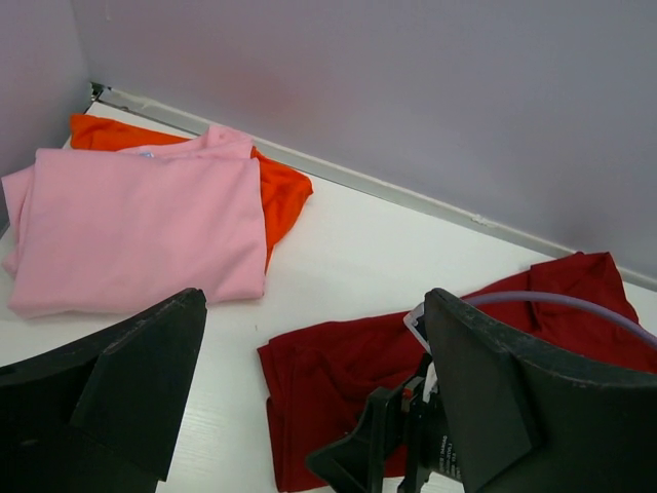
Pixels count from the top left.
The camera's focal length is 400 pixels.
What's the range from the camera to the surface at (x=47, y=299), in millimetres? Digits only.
361
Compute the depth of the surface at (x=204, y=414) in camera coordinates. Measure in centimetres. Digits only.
39.8
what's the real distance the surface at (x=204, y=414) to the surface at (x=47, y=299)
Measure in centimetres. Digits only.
18.1
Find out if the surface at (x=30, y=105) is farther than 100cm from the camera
no
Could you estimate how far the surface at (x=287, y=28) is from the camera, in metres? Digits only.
0.443
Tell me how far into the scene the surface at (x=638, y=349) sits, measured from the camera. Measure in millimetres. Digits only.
621
